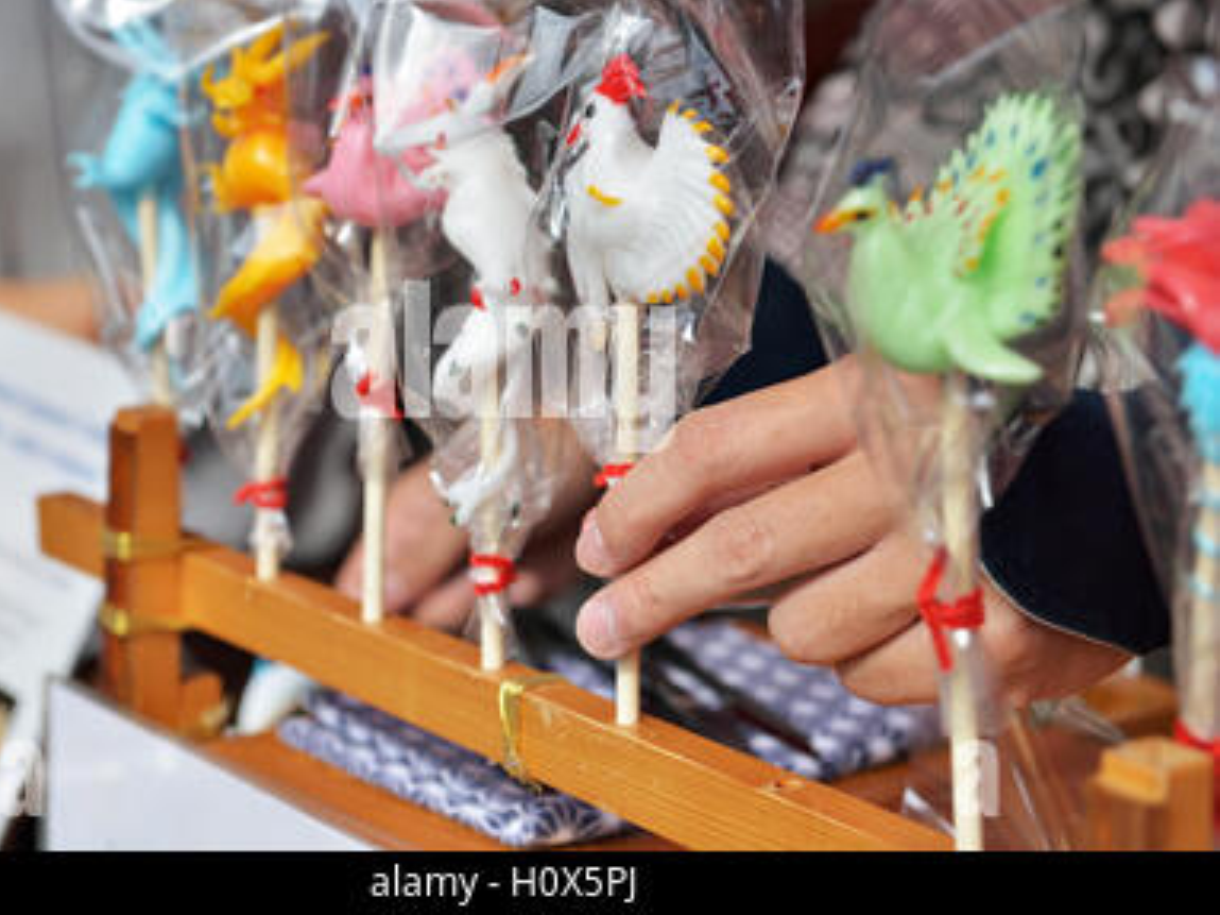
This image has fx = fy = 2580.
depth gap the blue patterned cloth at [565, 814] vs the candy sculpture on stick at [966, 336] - 22.0 centimetres
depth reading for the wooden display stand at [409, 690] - 99.2 centimetres
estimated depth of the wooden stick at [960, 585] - 80.9 centimetres
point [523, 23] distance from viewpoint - 93.7 centimetres
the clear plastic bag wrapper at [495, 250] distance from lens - 91.1 centimetres
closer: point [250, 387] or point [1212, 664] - point [1212, 664]
